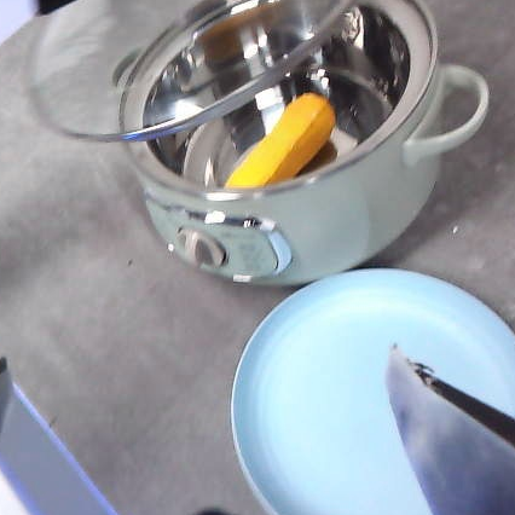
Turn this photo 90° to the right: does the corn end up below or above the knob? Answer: Below.
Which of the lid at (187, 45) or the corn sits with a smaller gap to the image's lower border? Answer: The corn.
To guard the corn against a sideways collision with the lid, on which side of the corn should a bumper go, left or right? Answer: Left.
